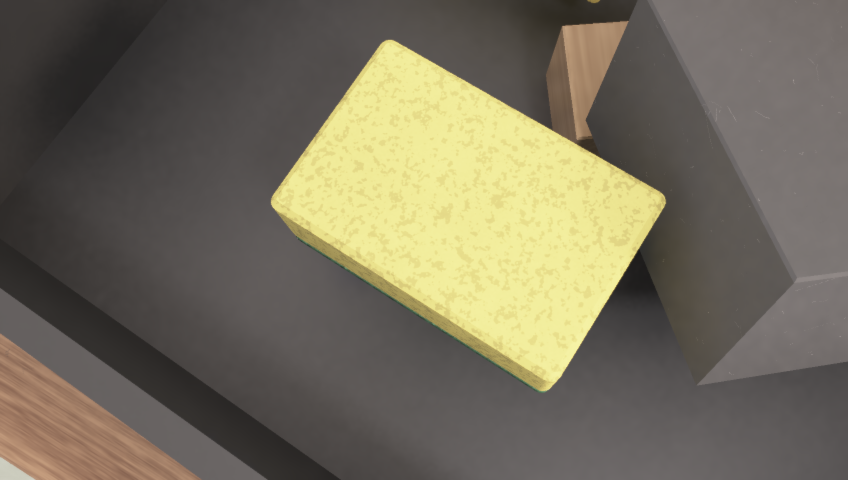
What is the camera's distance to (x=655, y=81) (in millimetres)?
249

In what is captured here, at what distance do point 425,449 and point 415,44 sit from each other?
16.5cm

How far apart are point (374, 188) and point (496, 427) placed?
0.13 m

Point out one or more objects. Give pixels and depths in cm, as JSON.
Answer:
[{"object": "sponge", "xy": [467, 213], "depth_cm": 23.3}]

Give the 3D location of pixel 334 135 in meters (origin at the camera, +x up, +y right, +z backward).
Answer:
(0.029, -0.025, -0.241)

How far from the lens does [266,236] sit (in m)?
0.34

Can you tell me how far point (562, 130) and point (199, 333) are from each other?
16.0cm

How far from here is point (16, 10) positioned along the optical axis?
288 mm

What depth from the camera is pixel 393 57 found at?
0.807ft

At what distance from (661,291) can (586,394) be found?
0.266 feet

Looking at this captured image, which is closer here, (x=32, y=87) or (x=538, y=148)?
(x=538, y=148)

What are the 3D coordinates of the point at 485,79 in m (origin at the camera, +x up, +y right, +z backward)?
(0.067, 0.025, -0.356)

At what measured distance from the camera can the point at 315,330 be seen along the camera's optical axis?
13.05 inches

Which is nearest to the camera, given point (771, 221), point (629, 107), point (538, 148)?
point (771, 221)

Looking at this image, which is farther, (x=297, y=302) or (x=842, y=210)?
(x=297, y=302)

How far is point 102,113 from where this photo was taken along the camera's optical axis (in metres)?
0.35

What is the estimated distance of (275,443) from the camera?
290 millimetres

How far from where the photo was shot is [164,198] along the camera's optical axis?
13.53 inches
